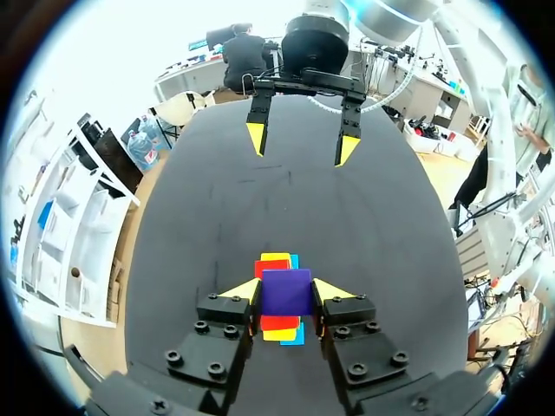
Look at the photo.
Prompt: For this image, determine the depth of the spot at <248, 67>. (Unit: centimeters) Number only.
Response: 129.3

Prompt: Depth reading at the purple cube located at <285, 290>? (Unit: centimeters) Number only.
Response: 10.2

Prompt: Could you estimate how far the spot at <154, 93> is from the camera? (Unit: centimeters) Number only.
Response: 172.3

